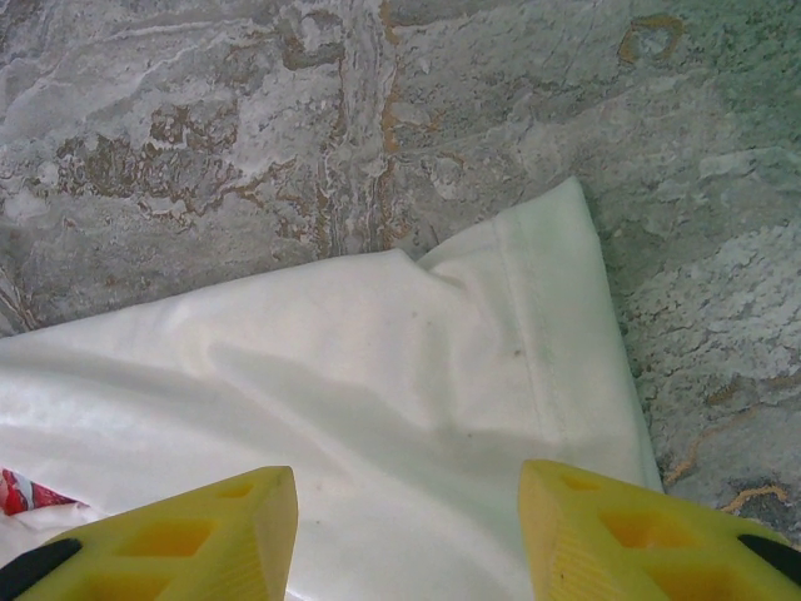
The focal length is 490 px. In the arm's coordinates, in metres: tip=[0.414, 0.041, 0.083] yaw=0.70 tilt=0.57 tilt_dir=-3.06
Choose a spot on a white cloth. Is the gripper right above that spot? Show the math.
White cloth: at (396, 378)
Where the gripper would land: (491, 402)
Error right in the picture: about -0.034 m
Error up in the picture: about 0.002 m
Picture right, in the arm's axes = (cos(yaw), sin(yaw)) = (cos(0.70), sin(0.70)) = (0.765, 0.644)
Picture up, in the arm's axes = (-sin(yaw), cos(yaw)) = (-0.644, 0.765)
Move = error right * picture right + error up * picture up = -0.034 * (0.765, 0.644) + 0.002 * (-0.644, 0.765) = (-0.027, -0.020) m
Target = tip + move = (0.414, 0.041) + (-0.027, -0.020) = (0.387, 0.021) m
Distance to move = sqrt((-0.027)^2 + (-0.020)^2) = 0.034 m
Lined up (within 0.02 m)? 0.034 >= 0.02, so no
